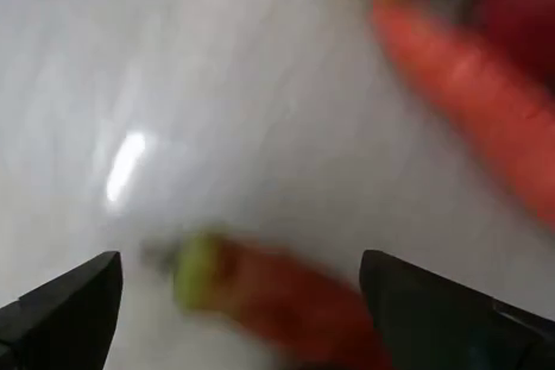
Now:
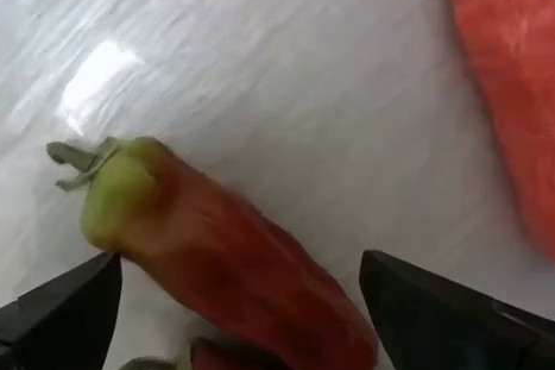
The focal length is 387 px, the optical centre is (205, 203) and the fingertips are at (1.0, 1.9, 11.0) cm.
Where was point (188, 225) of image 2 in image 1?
[252, 280]
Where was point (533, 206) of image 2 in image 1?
[524, 194]
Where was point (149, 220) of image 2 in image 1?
[222, 285]
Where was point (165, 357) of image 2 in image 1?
out of view
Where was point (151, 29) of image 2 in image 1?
[166, 115]
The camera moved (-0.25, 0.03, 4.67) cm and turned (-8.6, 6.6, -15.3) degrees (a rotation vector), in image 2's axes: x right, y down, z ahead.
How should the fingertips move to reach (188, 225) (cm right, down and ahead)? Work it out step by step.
In image 1: (252, 280)
Lens distortion: small
Without the rotation = (252, 280) rotated by (8.6, -6.6, 15.3) degrees = (193, 225)
Disparity in x = 193 - 188 = 5 px, too small to triangulate
Depth ≈ 11.0 cm
Right of the camera = (x - centre x) · depth / focal length = (188 - 205) · 11.0 / 387 = -0.5 cm
Down from the camera = (y - centre y) · depth / focal length = (225 - 203) · 11.0 / 387 = 0.6 cm
Offset = (right, down, depth) - fingertips = (-0.5, 0.6, 11.0) - (1.0, 1.9, 11.0) = (-1.5, -1.3, 0.0) cm
Is that point where the fingertips would close? maybe
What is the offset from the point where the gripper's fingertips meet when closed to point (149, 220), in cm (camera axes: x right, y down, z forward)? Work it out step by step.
In image 1: (222, 285)
Lens distortion: small, but there's too little parallax to triangulate reliably
Depth ≈ 10.9 cm
Right of the camera = (x - centre x) · depth / focal length = (149 - 205) · 10.9 / 387 = -1.6 cm
Down from the camera = (y - centre y) · depth / focal length = (220 - 203) · 10.9 / 387 = 0.5 cm
Offset = (right, down, depth) - fingertips = (-1.6, 0.5, 10.9) - (1.0, 1.9, 11.0) = (-2.6, -1.4, -0.1) cm
Is that point where the fingertips would close? maybe
